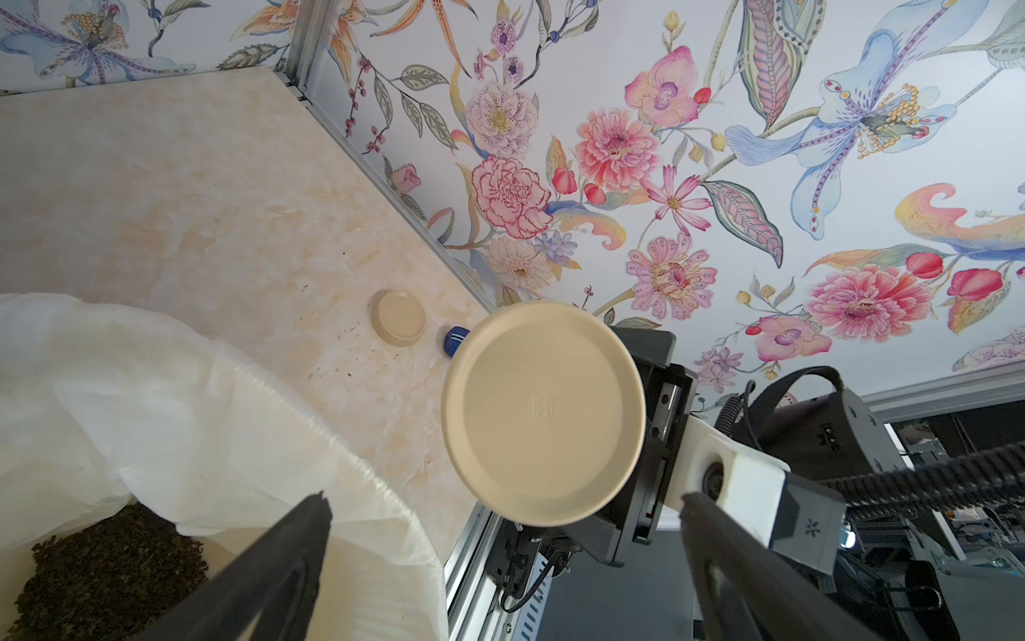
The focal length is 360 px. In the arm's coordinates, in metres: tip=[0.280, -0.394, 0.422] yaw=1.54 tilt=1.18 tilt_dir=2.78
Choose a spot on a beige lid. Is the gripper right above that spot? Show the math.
Beige lid: at (542, 399)
Spot straight below the gripper: (257, 558)
Offset right in the image ≈ 0.026 m
Offset up in the image ≈ 0.040 m
Image right, in the arm's axes = (cos(yaw), sin(yaw)) = (cos(1.54), sin(1.54)) = (0.031, 1.000)
Image up, in the arm's axes = (-sin(yaw), cos(yaw)) = (-1.000, 0.031)
Move = offset right × image right + offset up × image up = 0.026 × (0.031, 1.000) + 0.040 × (-1.000, 0.031) = (-0.039, 0.027) m
New position = tip + move = (0.280, -0.394) + (-0.039, 0.027) = (0.241, -0.367) m
Distance to move = √((-0.039)² + 0.027²) = 0.047 m
Lined up (within 0.02 m)? 0.047 ≥ 0.02, so no
